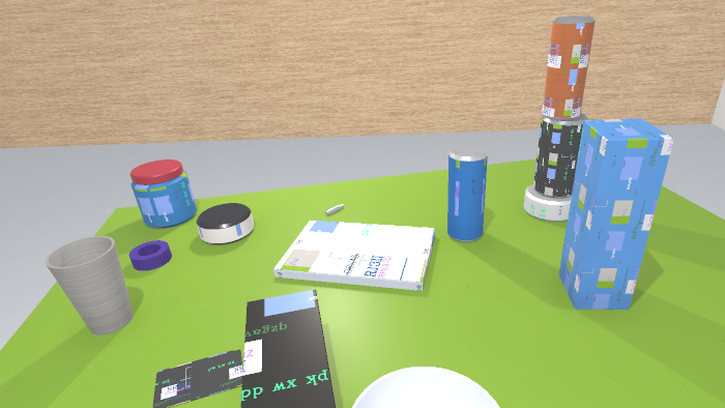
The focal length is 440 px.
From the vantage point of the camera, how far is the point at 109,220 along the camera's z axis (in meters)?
0.809

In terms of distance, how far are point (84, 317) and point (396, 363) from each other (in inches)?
14.24

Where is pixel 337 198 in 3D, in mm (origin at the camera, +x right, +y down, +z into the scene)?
(-46, -10, 820)

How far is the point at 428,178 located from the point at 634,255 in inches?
17.78

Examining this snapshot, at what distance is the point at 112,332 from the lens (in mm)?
531

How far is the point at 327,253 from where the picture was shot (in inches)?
24.71

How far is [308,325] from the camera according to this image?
0.418m

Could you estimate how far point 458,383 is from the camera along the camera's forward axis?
38.8 centimetres

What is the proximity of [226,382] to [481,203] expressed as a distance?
39.8 centimetres

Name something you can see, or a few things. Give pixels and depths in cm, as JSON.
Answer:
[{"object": "jar", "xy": [163, 193], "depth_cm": 73.4}, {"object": "book", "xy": [359, 255], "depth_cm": 61.6}, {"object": "can", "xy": [466, 193], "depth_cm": 61.0}]

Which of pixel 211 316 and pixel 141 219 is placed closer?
pixel 211 316

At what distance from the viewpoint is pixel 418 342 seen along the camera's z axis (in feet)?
1.558

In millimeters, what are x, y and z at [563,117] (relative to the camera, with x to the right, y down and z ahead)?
(288, -123, 622)

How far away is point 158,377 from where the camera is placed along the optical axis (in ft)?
1.511

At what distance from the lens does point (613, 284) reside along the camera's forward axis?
47.9 centimetres

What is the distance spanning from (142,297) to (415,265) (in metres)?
0.363

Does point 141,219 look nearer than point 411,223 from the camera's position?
No
